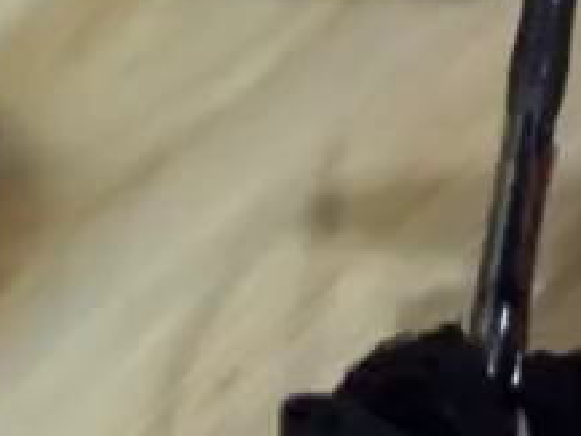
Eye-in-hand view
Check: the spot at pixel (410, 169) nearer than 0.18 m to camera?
No
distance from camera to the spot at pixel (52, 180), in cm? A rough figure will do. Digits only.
39
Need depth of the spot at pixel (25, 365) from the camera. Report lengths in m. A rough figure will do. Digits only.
0.39
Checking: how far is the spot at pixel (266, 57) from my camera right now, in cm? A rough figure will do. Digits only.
38
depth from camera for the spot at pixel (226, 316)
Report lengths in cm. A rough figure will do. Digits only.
37
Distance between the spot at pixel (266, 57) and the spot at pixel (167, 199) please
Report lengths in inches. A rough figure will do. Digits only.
3
